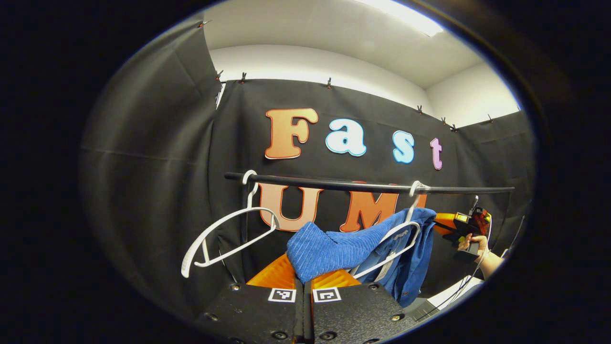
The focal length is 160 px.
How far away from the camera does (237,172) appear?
741mm

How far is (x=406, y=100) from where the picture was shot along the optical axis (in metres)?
0.95

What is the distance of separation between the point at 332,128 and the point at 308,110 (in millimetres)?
182

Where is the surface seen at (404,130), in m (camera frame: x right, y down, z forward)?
(0.664, -0.330, 0.831)

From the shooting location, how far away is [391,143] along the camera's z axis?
80.3 centimetres

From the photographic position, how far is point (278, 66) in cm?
85.6

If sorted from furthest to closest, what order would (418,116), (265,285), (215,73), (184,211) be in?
(418,116)
(215,73)
(184,211)
(265,285)

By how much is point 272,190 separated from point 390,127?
2.695 ft

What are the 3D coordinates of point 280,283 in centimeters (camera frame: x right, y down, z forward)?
(-1.7, 8.7, 8.1)

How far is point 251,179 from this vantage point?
30.9cm

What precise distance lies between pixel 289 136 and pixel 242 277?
3.398 ft

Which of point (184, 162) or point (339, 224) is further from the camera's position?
point (339, 224)

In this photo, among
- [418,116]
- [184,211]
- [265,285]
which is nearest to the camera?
[265,285]

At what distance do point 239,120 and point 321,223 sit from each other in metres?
0.78

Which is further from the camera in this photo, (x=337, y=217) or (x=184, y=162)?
(x=337, y=217)

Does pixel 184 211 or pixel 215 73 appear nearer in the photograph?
pixel 184 211

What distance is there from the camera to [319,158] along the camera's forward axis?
0.75m

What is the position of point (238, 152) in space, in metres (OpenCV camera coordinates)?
(-0.355, -0.130, 0.753)

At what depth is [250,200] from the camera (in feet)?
1.02

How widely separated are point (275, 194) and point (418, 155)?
947mm

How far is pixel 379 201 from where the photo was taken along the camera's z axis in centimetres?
76.0

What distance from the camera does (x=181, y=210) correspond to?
480 mm

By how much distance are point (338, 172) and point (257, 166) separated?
40.7 centimetres
